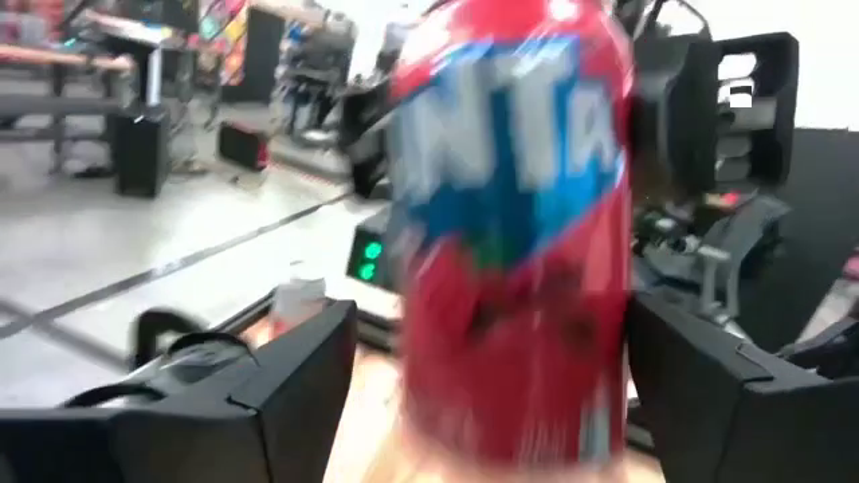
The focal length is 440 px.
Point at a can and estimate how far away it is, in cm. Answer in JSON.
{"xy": [512, 85], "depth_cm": 8.2}
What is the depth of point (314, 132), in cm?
564.9
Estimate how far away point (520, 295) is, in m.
0.087
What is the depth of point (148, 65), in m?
3.670
